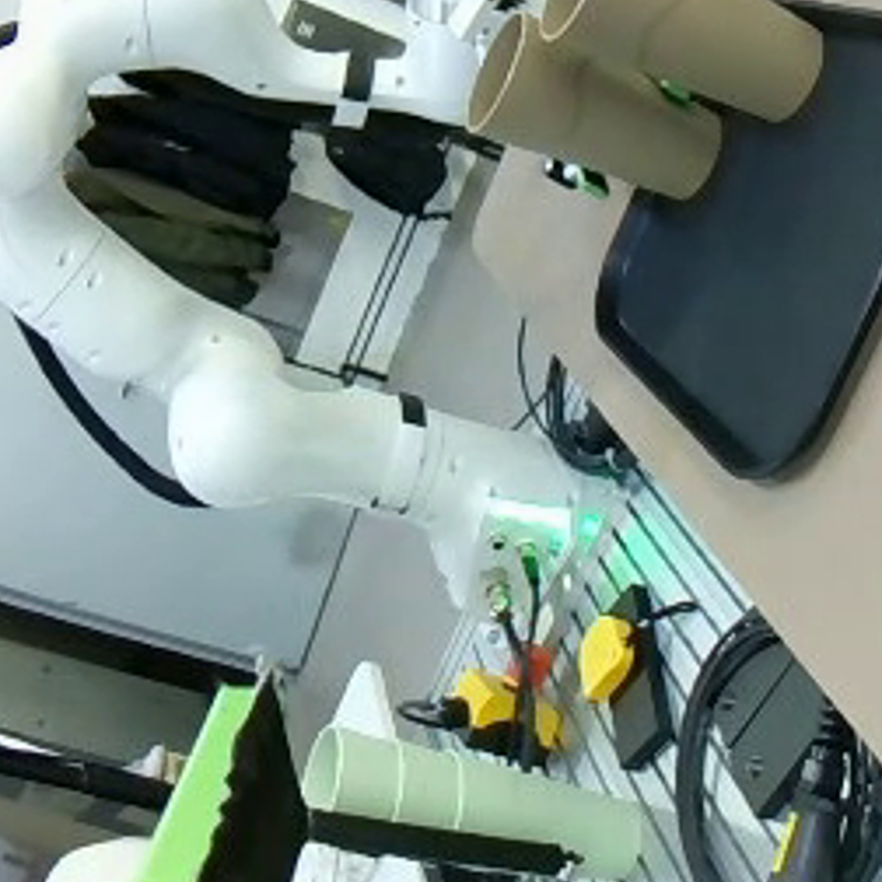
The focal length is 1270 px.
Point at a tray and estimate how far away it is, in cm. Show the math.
Pixel: (743, 292)
Edge pixels: (681, 418), (875, 10)
Size in pixels = √((875 − 681)² + (418 − 10)²) = 452 px
Physical size ≈ 26.8 cm
Depth = focal length × physical size / size in pixels = 1270 × 26.8 / 452 = 75.3 cm
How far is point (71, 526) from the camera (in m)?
4.372
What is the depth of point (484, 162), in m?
4.614
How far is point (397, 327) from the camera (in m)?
4.824
